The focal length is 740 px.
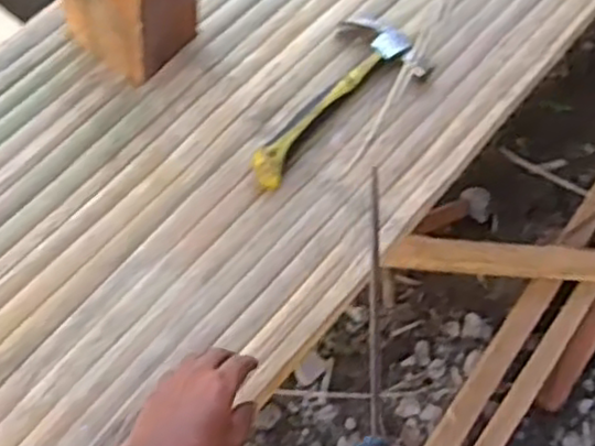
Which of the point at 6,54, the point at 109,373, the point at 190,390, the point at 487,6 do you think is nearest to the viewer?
the point at 190,390

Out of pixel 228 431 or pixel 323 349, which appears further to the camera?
pixel 323 349

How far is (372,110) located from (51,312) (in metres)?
0.41

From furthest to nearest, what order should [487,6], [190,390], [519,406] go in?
[519,406], [487,6], [190,390]

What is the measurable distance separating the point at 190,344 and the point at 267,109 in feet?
0.96

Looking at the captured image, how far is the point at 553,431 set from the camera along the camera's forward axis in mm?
1605

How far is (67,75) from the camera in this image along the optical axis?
0.84 meters

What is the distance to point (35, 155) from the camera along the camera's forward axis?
771 millimetres

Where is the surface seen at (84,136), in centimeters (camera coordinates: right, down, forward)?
(-23.2, -9.4, 79.7)

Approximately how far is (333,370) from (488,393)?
12.84 inches

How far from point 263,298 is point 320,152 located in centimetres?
18.4

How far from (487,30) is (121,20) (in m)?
0.45

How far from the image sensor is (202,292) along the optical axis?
0.73 metres

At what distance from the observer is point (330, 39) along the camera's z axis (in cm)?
91.0

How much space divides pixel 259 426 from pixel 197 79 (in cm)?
86.8

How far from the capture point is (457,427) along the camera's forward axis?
4.958 feet

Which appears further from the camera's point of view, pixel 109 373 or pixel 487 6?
pixel 487 6

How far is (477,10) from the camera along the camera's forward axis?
3.161ft

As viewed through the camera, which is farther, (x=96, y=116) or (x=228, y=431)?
(x=96, y=116)

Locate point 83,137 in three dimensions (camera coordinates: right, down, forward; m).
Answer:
(-0.233, -0.092, 0.796)

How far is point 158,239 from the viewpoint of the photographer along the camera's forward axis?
2.465 ft

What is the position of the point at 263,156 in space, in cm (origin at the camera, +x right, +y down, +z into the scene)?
(-3.7, -6.8, 78.8)

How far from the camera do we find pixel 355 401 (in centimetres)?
156.4
